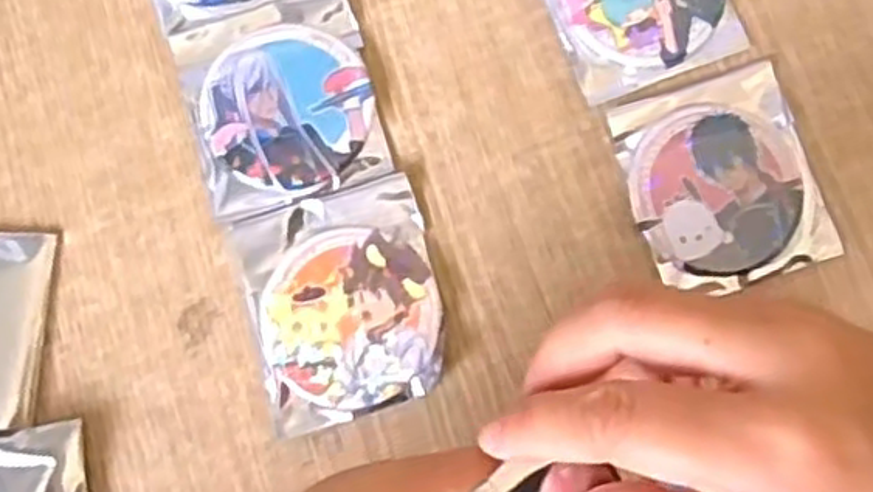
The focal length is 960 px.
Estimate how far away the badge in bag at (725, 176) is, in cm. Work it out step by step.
Opposite edges: (688, 85), (755, 283)
Real size ~ 7.8 cm
Size in the image = sqrt((755 - 688)**2 + (283 - 85)**2) = 209 px
Depth = focal length * real size / size in the image = 960 * 7.8 / 209 = 35.8 cm
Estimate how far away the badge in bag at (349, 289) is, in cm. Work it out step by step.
Opposite edges: (312, 197), (366, 416)
Real size ~ 8.1 cm
Size in the image = sqrt((366 - 312)**2 + (416 - 197)**2) = 226 px
Depth = focal length * real size / size in the image = 960 * 8.1 / 226 = 34.4 cm
